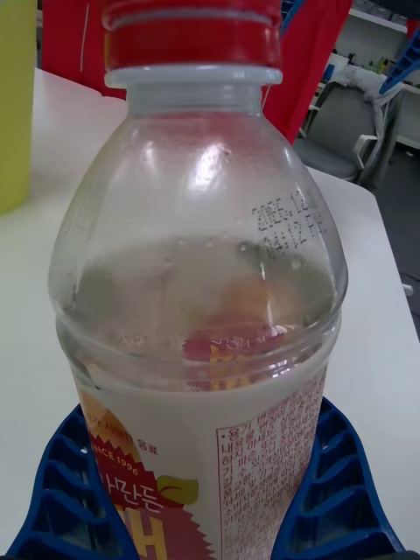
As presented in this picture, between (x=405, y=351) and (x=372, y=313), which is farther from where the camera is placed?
(x=372, y=313)

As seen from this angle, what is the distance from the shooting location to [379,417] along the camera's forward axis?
0.26 metres

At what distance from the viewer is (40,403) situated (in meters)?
0.20

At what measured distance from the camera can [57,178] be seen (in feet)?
1.32

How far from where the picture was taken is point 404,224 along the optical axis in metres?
2.68

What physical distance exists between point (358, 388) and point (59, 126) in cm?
54.0

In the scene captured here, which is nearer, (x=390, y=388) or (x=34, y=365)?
(x=34, y=365)

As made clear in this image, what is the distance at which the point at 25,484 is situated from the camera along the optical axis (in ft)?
0.55

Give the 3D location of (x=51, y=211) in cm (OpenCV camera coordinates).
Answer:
(-16.1, -7.2, 35.0)

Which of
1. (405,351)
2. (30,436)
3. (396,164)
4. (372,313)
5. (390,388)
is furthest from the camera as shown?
(396,164)

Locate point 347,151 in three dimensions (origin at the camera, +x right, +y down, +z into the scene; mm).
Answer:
(895, -837, 2201)

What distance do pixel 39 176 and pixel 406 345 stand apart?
436mm

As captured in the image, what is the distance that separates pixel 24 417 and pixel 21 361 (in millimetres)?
39

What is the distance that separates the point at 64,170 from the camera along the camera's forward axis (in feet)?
1.39

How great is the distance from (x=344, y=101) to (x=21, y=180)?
224.3 cm

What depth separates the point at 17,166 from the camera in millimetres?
319

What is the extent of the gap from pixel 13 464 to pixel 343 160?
2.49m

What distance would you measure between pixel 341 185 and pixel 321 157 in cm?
179.3

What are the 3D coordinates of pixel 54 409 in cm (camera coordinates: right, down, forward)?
(-9.0, 7.5, 20.0)

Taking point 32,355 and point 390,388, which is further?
point 390,388

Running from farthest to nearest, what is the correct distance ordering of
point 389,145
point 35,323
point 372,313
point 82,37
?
point 389,145 → point 82,37 → point 372,313 → point 35,323

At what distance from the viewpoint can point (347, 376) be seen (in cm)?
28.2

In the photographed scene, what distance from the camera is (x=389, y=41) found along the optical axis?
264.3 centimetres
